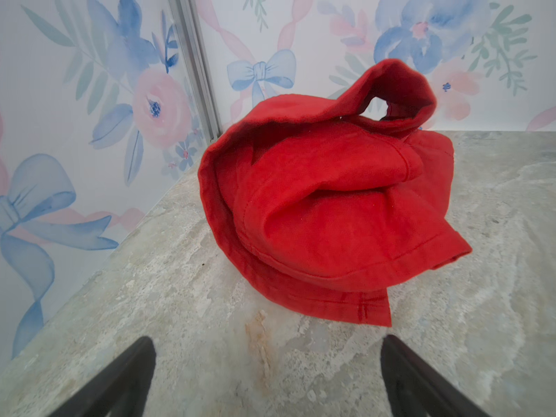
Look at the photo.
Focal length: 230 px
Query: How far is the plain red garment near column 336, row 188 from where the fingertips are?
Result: around 10.1 centimeters
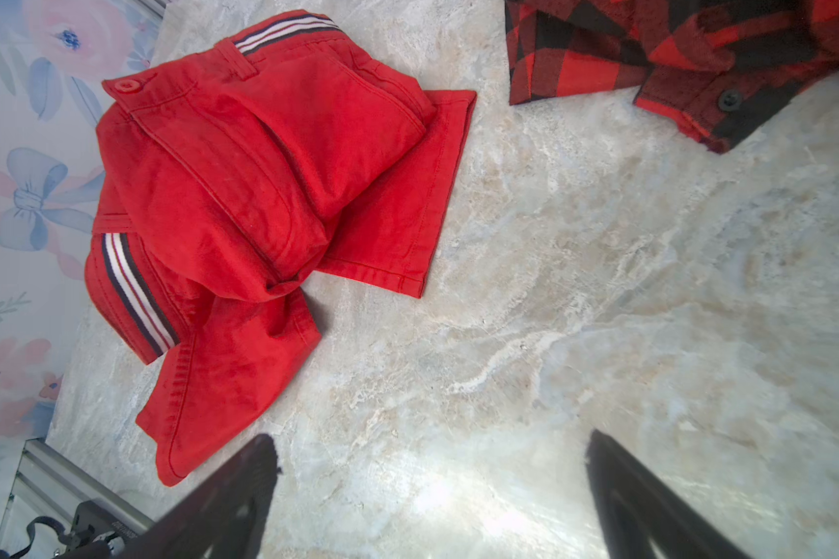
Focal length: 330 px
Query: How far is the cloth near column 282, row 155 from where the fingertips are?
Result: around 23.1 centimeters
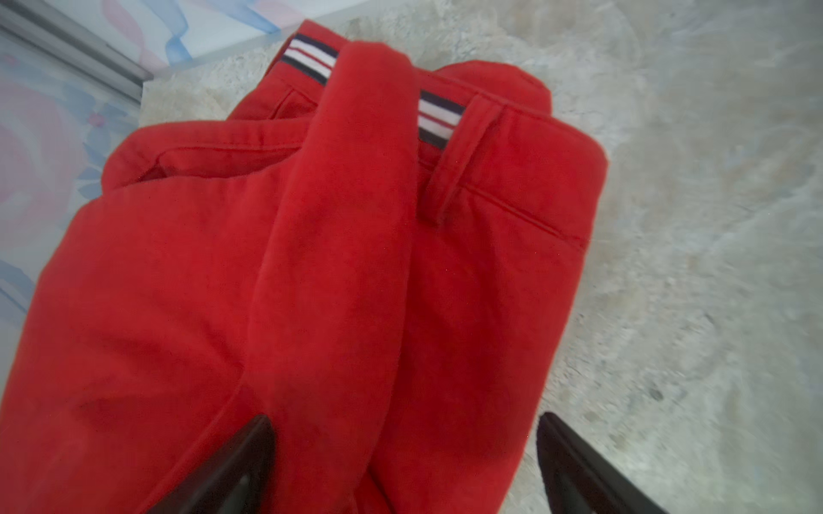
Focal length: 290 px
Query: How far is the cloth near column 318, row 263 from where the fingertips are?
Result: around 5.8 centimeters
